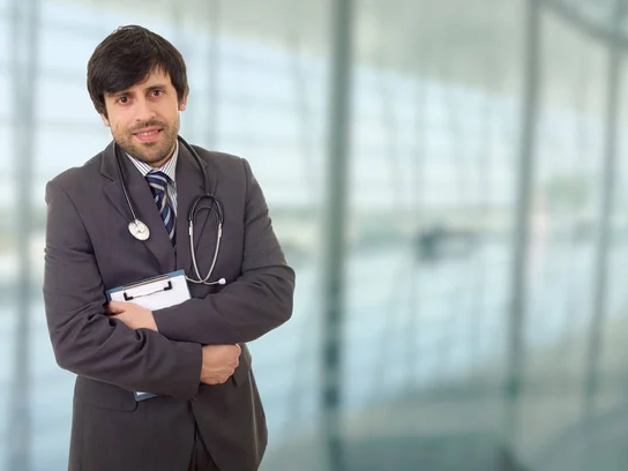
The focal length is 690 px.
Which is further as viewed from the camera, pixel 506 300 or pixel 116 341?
pixel 506 300

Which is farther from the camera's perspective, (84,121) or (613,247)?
(613,247)

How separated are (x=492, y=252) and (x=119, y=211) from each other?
3084 millimetres

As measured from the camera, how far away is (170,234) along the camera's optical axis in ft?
4.99

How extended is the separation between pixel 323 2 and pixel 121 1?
1.12 metres

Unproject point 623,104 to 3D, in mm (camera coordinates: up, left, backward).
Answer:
(826, -1955, -4292)

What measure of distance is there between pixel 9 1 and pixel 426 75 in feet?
7.39

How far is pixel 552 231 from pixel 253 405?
3.07m

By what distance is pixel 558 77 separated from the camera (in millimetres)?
4144

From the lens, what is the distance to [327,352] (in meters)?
3.63

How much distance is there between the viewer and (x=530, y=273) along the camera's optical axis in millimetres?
4193

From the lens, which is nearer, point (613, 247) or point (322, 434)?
point (322, 434)

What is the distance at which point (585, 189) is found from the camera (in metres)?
4.25

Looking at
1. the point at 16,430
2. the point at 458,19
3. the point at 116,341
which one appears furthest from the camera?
the point at 458,19

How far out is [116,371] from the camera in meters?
1.36

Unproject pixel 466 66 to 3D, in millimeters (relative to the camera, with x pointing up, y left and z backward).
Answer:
(1009, -913, -4075)

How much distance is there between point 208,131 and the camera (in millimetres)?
3278

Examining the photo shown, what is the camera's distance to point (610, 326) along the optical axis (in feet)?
14.1

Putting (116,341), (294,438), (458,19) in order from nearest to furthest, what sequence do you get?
(116,341), (294,438), (458,19)

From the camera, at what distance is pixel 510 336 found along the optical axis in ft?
13.4

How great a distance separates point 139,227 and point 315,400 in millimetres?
2235

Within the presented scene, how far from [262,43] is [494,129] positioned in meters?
1.54

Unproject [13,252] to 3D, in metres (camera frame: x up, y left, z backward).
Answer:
(-0.07, 1.23, -2.83)
